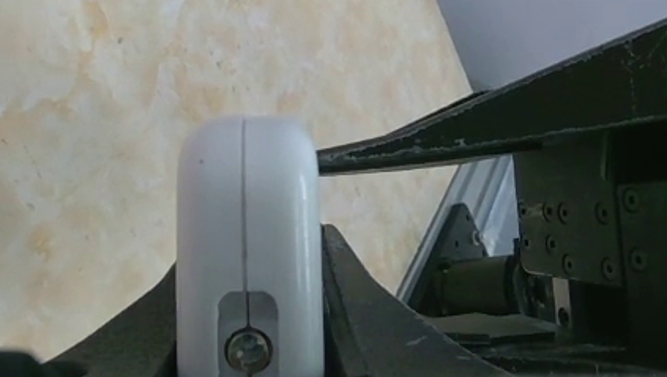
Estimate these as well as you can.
What's the as-the-crow-flies distance from the spot at (421, 332) to the spot at (207, 336) in centimeters? Round it. Tell me briefly.
Answer: About 4 cm.
For this photo, is the spot at (85, 245) or the spot at (341, 311) closer to the camera? Tell me briefly.
Answer: Pretty sure it's the spot at (341, 311).
For my depth test, please say which of the spot at (186, 298) and the spot at (421, 332) is the farther object. Tell me briefly.
Answer: The spot at (421, 332) sits farther back.
